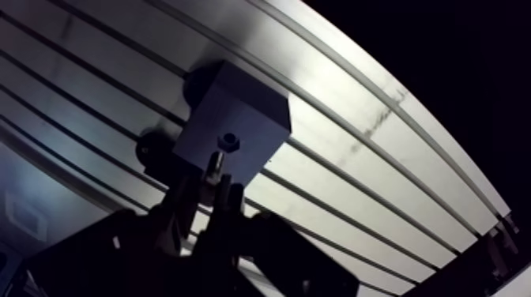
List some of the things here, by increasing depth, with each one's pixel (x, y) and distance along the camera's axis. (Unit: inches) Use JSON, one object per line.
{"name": "gray metal block", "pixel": [224, 99], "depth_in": 9.0}
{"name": "metal hex nut", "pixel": [228, 143], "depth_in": 10.1}

